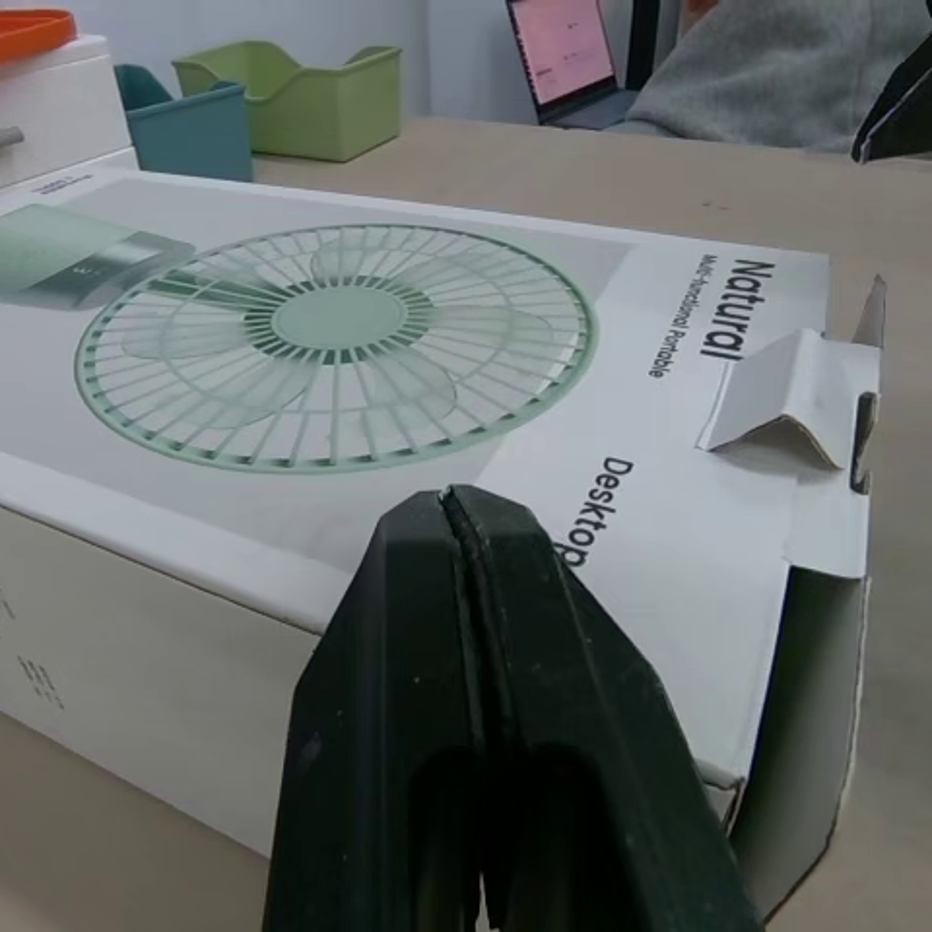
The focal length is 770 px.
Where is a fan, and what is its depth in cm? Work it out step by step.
Location: (371, 344)
Opposite edges: (78, 379), (592, 318)
Size in the image = √((592 - 78)² + (379 - 318)²) = 518 px
Real size ≈ 10.8 cm
Depth = focal length × real size / size in the image = 770 × 10.8 / 518 = 16.1 cm
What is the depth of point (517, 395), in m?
0.142
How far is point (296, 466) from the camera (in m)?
0.127
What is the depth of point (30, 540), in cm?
12.5
